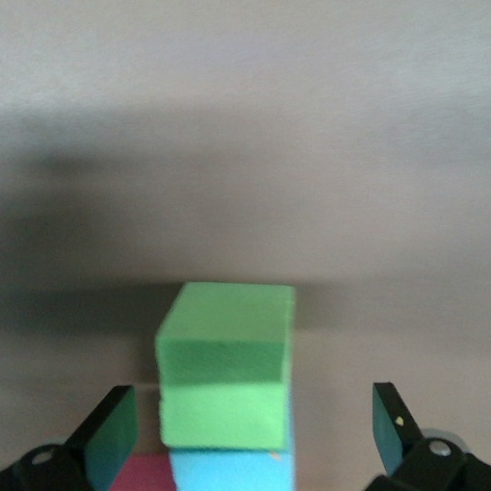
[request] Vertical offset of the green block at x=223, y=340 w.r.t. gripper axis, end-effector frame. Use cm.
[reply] Up by 2 cm.
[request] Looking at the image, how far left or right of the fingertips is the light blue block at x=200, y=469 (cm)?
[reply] Left by 3 cm.
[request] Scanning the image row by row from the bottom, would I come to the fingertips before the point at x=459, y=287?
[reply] Yes.
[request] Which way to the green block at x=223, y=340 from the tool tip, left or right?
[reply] Left.
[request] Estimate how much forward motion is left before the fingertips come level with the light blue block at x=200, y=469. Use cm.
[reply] Approximately 2 cm.
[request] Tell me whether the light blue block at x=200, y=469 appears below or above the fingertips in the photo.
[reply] Below.
